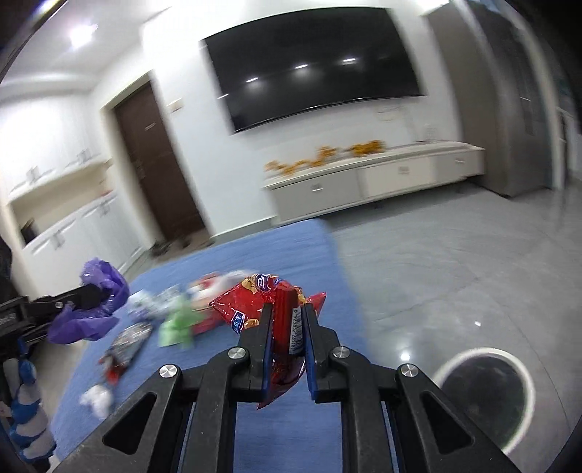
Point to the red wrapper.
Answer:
(255,302)

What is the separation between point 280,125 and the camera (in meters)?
1.454

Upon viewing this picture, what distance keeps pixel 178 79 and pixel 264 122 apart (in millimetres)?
855

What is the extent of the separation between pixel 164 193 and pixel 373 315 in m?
2.514

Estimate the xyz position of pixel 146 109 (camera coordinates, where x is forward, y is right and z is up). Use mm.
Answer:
(1775, -1608, 1641)

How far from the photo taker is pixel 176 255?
6.965 feet

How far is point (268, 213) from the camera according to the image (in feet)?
5.932

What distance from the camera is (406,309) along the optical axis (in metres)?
0.775

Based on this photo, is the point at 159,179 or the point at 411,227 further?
the point at 159,179

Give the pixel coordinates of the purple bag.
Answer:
(88,325)

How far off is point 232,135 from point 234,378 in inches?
68.61

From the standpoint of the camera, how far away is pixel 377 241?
1.235 meters

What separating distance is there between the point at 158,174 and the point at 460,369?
2.877 metres

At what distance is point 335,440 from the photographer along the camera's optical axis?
13.7 cm

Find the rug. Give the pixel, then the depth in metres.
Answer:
(255, 251), 0.482 metres

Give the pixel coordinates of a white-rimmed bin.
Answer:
[484, 397]

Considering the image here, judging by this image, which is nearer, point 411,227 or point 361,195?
point 411,227

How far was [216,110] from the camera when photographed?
1.380m

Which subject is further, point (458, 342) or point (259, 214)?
point (259, 214)

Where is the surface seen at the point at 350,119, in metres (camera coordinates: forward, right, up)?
(1.426, 0.475, 1.009)

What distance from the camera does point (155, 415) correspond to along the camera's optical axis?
0.043 meters
